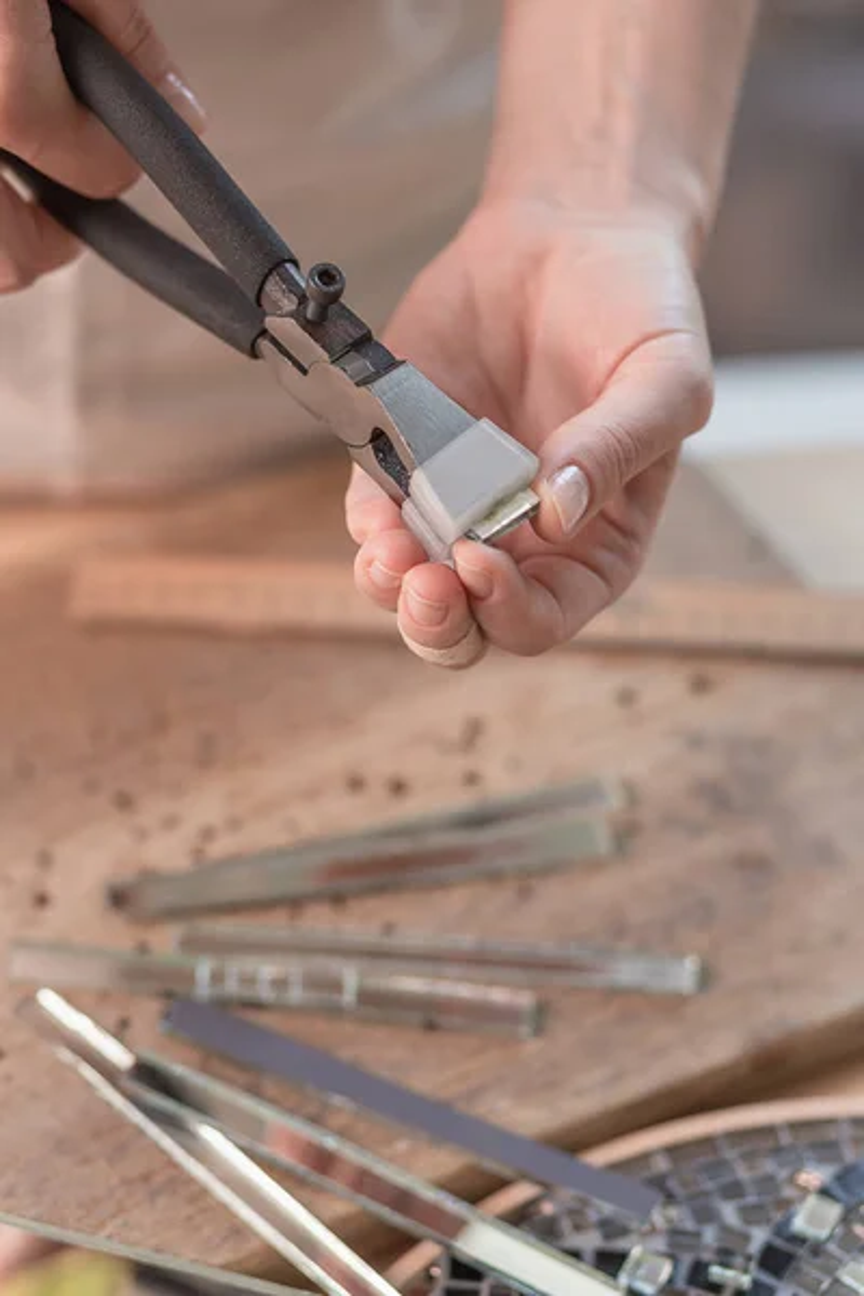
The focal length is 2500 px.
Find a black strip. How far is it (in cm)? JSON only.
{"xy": [400, 1104], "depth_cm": 73.2}
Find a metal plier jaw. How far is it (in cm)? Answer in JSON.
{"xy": [398, 422], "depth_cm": 62.4}
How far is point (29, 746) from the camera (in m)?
0.847
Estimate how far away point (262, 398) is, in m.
0.957
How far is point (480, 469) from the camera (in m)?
0.620
